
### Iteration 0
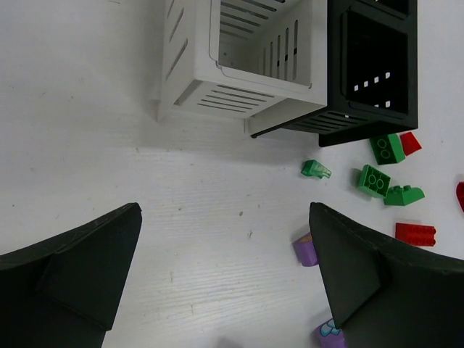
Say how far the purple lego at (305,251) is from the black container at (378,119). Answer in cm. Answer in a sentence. The direct distance between the purple lego at (305,251) and the black container at (378,119) works out to 17.5 cm.
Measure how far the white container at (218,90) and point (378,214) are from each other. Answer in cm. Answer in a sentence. distance from the white container at (218,90) to point (378,214) is roughly 31.9 cm
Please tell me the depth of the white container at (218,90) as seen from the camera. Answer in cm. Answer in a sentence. The camera is separated from the white container at (218,90) by 22.6 cm.
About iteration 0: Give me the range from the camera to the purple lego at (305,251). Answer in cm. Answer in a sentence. The purple lego at (305,251) is at a depth of 34.1 cm.

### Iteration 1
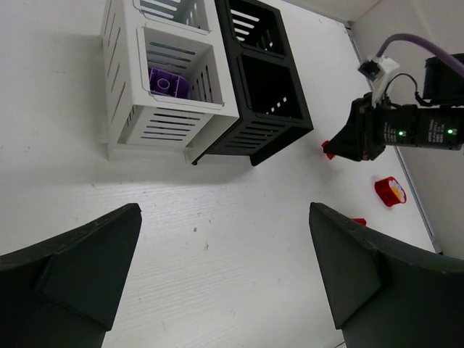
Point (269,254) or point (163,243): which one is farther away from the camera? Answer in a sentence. Of point (269,254) and point (163,243), the one with the larger depth is point (269,254).
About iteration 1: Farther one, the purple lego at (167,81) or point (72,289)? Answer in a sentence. Ranking the purple lego at (167,81) and point (72,289) by depth, the farther comes out as the purple lego at (167,81).
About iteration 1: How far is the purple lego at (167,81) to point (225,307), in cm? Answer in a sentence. The real-world distance between the purple lego at (167,81) and point (225,307) is approximately 27.6 cm.
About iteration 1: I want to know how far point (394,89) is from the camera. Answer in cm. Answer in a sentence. The estimated depth of point (394,89) from the camera is 77.1 cm.
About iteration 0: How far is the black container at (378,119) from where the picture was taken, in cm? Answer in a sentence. The camera sees the black container at (378,119) at a depth of 24.0 cm.
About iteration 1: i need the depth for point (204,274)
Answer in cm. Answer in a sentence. The camera sees point (204,274) at a depth of 35.1 cm.
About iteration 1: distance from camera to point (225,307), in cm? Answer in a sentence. From where the picture was taken, point (225,307) is about 35.0 cm away.
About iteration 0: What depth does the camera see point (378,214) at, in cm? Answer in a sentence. The distance between the camera and point (378,214) comes out to 41.5 cm.
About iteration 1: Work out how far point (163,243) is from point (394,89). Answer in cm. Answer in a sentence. The vector from point (163,243) to point (394,89) has a length of 75.3 cm.
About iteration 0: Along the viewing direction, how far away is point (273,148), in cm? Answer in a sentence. Point (273,148) sits 34.6 cm from the camera.
